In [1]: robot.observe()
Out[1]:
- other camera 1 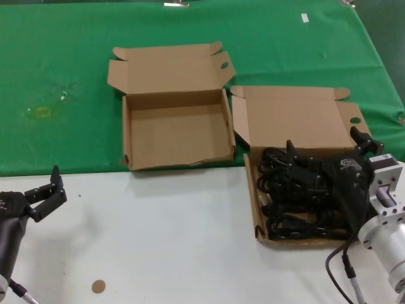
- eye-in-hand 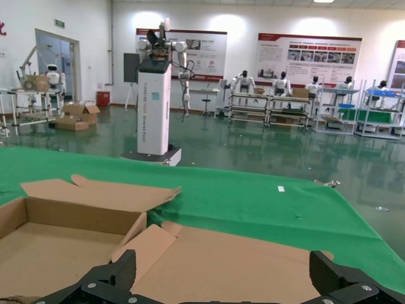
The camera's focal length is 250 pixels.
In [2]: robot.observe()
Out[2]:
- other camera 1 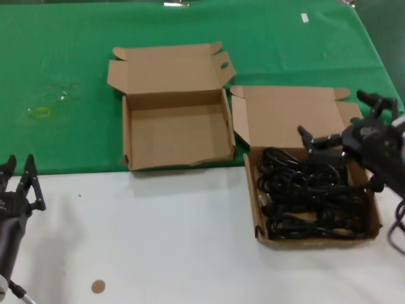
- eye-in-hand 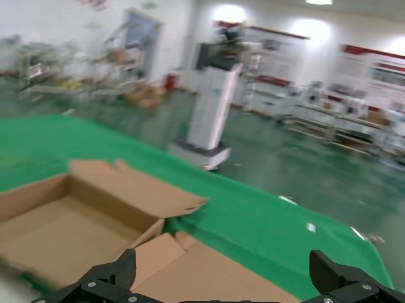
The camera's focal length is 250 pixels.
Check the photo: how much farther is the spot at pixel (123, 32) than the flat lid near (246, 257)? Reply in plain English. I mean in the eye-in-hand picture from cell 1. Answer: Roughly 6.22 m.
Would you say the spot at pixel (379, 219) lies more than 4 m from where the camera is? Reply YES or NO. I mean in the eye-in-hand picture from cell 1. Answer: NO
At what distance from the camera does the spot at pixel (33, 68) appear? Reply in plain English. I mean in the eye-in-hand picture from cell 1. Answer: 5.12 m or so.
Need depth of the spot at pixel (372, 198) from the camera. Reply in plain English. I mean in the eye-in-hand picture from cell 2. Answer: Approximately 3.46 m.
